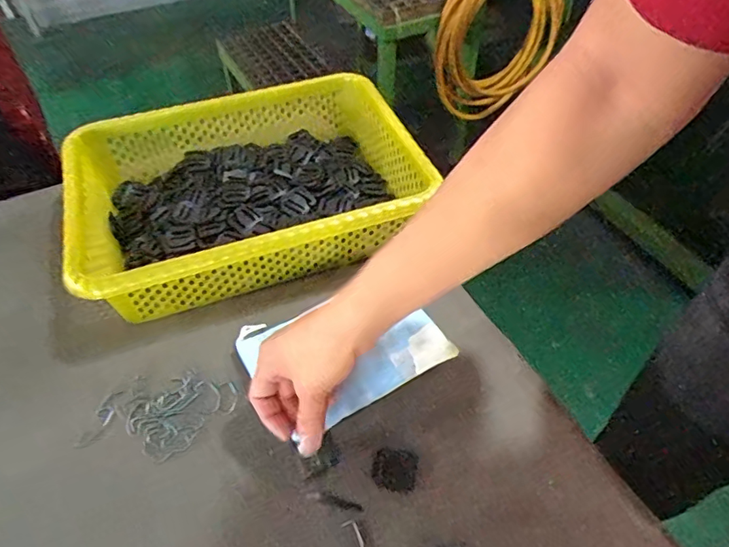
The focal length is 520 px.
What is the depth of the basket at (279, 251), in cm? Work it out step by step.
Endpoints: (61, 254), (442, 176)
Real size ≈ 41.8 cm
Size in the image = sqrt((442 - 61)^2 + (254 - 176)^2) = 389 px
Depth = focal length * real size / size in the image = 520 * 41.8 / 389 = 55.9 cm
